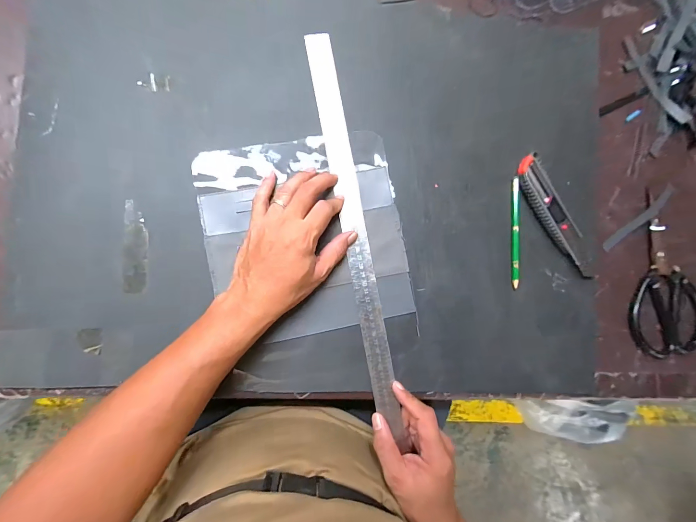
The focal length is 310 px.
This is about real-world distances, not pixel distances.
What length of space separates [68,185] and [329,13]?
1.150 ft

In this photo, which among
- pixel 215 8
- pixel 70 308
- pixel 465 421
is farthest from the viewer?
pixel 465 421

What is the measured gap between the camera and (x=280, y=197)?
0.314 m

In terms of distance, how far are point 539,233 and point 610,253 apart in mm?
106

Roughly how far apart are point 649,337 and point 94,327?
26.24 inches

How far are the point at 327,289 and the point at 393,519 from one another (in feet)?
0.753

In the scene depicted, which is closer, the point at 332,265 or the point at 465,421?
the point at 332,265

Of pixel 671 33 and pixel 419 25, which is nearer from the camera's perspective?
pixel 419 25

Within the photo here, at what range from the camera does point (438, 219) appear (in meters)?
0.368

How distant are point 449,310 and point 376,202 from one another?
159 mm

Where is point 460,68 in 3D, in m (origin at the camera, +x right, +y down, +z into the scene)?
(0.145, -0.248, 0.392)

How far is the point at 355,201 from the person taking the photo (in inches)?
14.10

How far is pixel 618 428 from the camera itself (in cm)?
107.2

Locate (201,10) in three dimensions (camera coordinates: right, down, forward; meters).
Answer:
(-0.166, -0.283, 0.345)

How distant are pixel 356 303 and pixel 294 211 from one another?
0.415ft

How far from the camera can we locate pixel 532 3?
403 mm

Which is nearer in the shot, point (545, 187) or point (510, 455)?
point (545, 187)

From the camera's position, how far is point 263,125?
13.99 inches

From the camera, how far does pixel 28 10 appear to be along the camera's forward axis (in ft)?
1.080

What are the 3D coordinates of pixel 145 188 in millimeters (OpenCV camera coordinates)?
(-221, -79, 332)

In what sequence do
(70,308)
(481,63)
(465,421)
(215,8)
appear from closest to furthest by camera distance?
(70,308) → (215,8) → (481,63) → (465,421)

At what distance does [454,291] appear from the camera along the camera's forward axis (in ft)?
1.227

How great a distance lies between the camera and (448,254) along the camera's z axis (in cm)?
37.0
